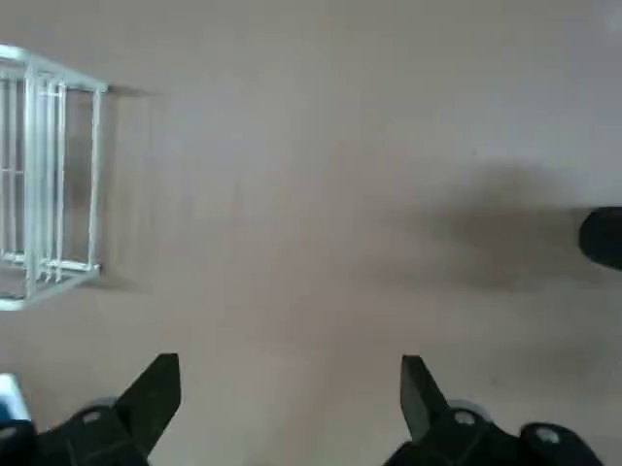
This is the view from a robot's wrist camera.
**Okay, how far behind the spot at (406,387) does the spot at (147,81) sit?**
18.1 in

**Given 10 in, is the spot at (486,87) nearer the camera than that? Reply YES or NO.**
NO

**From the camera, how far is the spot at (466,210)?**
24.2 in

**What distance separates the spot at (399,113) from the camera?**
23.3 in

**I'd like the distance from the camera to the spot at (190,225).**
24.9 in

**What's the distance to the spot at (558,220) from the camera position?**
24.1 in

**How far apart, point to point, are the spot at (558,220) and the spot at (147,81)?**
27.6 in

